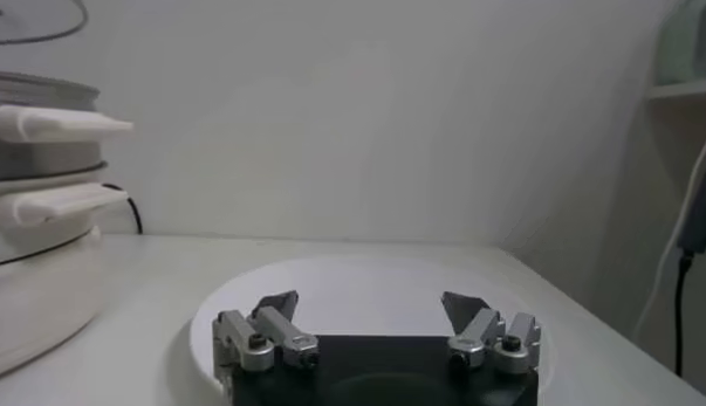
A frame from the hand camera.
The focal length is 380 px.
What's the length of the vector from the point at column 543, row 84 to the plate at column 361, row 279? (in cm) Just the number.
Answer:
45.2
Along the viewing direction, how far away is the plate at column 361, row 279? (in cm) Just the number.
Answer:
47.5
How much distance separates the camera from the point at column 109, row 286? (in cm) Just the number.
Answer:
45.4
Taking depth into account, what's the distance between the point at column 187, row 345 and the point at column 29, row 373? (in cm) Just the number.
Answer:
11.3
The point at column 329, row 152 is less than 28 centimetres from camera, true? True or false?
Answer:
False
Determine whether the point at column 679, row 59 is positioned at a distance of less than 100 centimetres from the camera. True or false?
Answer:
True
